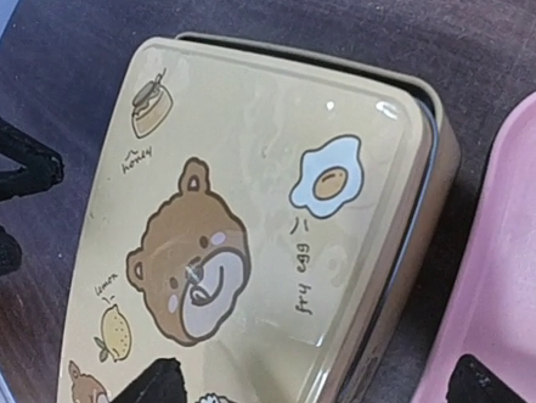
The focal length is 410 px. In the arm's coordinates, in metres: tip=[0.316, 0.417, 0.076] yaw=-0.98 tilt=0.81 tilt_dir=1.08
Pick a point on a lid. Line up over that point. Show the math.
Lid: at (250, 194)
Spot straight below the gripper: (316, 380)
Error right in the picture: about -0.018 m
Error up in the picture: about 0.050 m
Picture right, in the arm's axes = (cos(yaw), sin(yaw)) = (cos(-0.98), sin(-0.98)) = (0.557, -0.830)
Picture up, in the arm's axes = (-sin(yaw), cos(yaw)) = (0.830, 0.557)
Move = error right * picture right + error up * picture up = -0.018 * (0.557, -0.830) + 0.050 * (0.830, 0.557) = (0.031, 0.043) m
New position = tip + move = (0.316, 0.417) + (0.031, 0.043) = (0.347, 0.460) m
Length of the move = sqrt(0.031^2 + 0.043^2) = 0.053 m
Already lined up (within 0.02 m)? 0.053 >= 0.02, so no
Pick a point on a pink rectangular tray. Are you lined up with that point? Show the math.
Pink rectangular tray: at (529, 309)
Spot straight below the gripper: (316, 380)
Error right in the picture: about 0.053 m
Error up in the picture: about 0.010 m
Picture right, in the arm's axes = (cos(yaw), sin(yaw)) = (cos(-0.98), sin(-0.98)) = (0.557, -0.830)
Picture up, in the arm's axes = (-sin(yaw), cos(yaw)) = (0.830, 0.557)
Move = error right * picture right + error up * picture up = 0.053 * (0.557, -0.830) + 0.010 * (0.830, 0.557) = (0.038, -0.038) m
New position = tip + move = (0.316, 0.417) + (0.038, -0.038) = (0.354, 0.379) m
Length of the move = sqrt(0.038^2 + (-0.038)^2) = 0.054 m
Lined up (within 0.02 m)? 0.054 >= 0.02, so no
